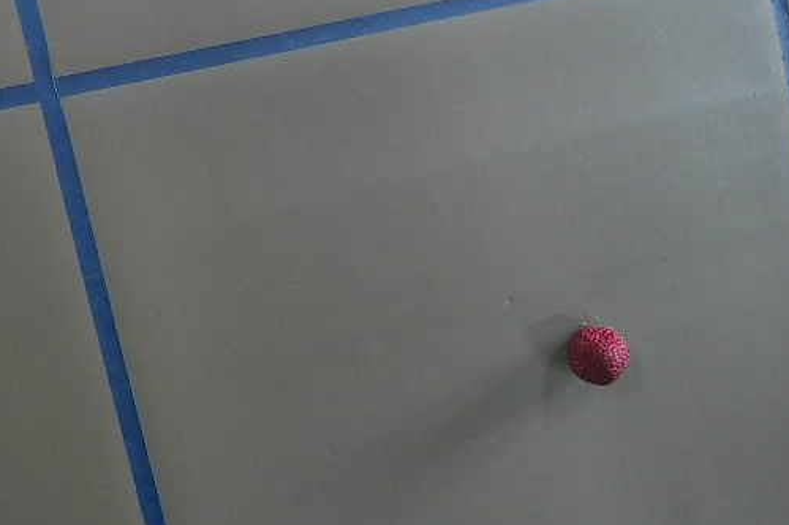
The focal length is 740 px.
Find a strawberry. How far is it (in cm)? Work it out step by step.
Position in the image: (598, 348)
Opposite edges: (591, 381), (605, 326)
Span in the image = sqrt((605 - 591)^2 + (381 - 326)^2) = 57 px
Physical span ≈ 2.9 cm
Depth = focal length * physical span / span in the image = 740 * 2.9 / 57 = 37.6 cm
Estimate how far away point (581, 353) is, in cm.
37.9
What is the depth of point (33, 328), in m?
0.35
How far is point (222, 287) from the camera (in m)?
0.37
